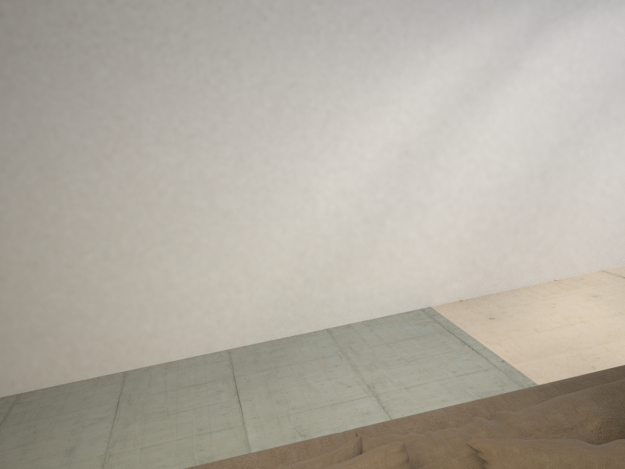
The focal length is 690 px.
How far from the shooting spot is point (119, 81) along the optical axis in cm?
370

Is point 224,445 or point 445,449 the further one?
point 224,445

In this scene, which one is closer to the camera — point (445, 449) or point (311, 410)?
point (445, 449)

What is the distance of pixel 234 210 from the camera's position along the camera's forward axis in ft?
12.9

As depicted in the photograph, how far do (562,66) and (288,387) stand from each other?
2.52 meters

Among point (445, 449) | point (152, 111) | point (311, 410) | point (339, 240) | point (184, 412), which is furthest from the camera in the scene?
point (339, 240)

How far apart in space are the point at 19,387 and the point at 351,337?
1858mm

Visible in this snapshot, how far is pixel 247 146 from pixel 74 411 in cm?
165

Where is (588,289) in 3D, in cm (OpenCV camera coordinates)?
(161, 32, 408)

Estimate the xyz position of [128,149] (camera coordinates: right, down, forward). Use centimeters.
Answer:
(-101, -46, 376)

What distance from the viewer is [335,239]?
4053 millimetres

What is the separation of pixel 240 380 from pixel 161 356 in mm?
669

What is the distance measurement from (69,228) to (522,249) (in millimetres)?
2676

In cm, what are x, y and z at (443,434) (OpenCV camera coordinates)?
(25, 37, 132)

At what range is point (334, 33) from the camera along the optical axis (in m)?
3.87

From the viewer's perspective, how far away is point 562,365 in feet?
10.2

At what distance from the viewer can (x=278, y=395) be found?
3.27 meters

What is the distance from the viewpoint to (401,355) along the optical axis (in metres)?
3.53

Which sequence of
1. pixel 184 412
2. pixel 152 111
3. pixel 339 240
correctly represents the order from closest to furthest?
pixel 184 412, pixel 152 111, pixel 339 240

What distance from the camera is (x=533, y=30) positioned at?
4.08 meters

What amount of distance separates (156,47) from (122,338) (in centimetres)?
163

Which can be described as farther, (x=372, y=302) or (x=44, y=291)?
(x=372, y=302)

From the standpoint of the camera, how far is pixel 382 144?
4016 millimetres
